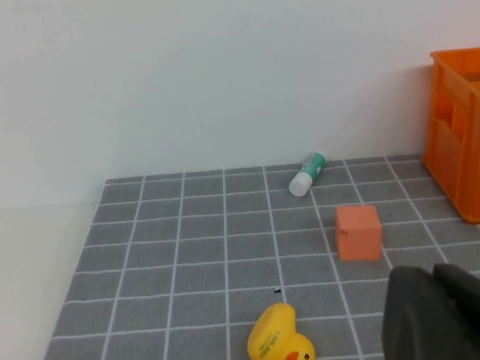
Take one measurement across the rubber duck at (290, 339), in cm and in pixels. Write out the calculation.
Actual span ~ 4.6 cm
Endpoints: (254, 327), (314, 348)
Apparent span = sqrt((314 - 254)**2 + (348 - 327)**2) = 64 px
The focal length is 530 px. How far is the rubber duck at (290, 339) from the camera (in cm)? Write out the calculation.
Distance from the camera = focal length * actual span / apparent span = 530 * 4.6 / 64 = 38.1 cm
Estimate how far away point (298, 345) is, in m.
0.376
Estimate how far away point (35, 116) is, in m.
0.634
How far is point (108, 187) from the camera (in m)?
0.656
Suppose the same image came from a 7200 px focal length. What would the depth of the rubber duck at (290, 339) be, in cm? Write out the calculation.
Distance from the camera = focal length * actual span / apparent span = 7200 * 4.6 / 64 = 517.5 cm
